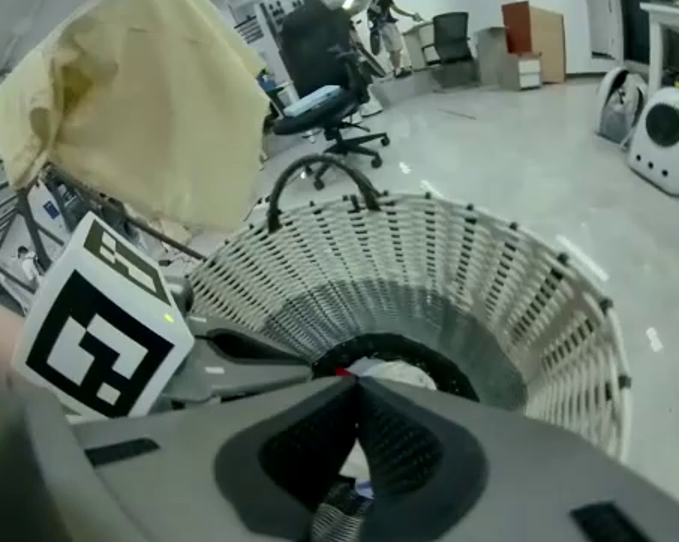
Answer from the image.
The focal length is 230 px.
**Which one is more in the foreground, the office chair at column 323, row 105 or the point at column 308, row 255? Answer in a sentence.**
The point at column 308, row 255 is nearer the lens.

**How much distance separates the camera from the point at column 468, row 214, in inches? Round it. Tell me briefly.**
Somewhere near 6 inches.

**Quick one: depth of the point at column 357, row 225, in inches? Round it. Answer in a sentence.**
It's roughly 9 inches from the lens.

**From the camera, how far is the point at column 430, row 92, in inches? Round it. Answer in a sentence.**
It's about 99 inches away.

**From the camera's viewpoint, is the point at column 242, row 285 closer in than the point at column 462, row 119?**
yep

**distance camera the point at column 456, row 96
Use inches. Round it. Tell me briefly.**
77 inches, roughly.

